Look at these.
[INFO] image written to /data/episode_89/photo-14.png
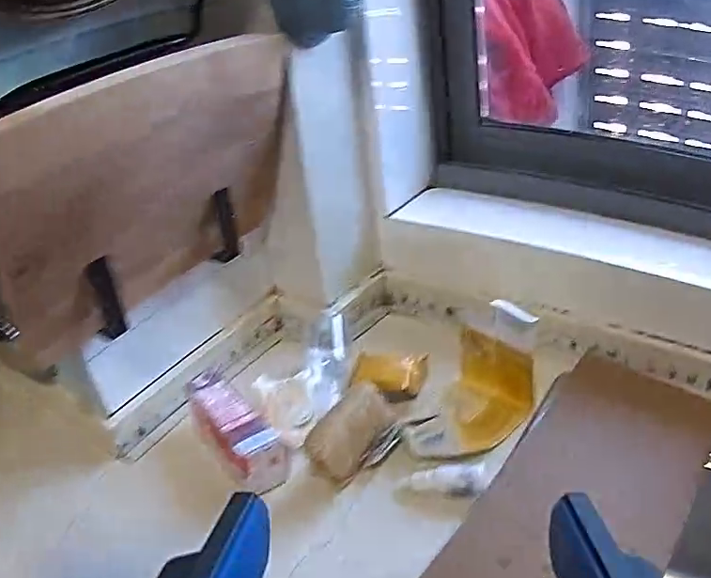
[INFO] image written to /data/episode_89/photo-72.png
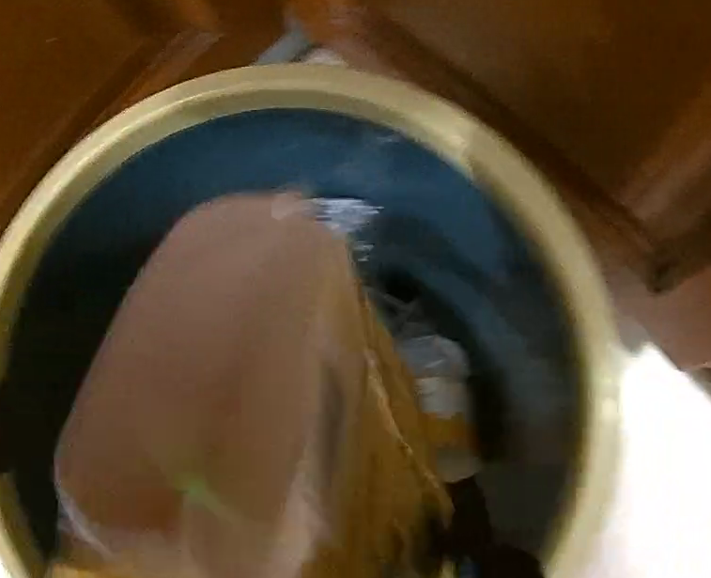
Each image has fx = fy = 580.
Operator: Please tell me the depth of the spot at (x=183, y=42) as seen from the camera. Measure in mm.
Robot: 336 mm
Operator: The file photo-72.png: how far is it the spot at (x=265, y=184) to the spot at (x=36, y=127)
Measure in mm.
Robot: 157 mm
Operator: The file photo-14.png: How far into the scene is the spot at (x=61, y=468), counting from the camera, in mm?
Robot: 548 mm
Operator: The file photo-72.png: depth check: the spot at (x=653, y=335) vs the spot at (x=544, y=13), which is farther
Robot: The spot at (x=653, y=335)
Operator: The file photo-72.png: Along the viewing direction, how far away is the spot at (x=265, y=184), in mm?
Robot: 250 mm
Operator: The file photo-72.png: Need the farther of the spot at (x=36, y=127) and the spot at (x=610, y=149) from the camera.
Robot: The spot at (x=36, y=127)
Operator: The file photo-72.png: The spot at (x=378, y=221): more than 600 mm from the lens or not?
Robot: No
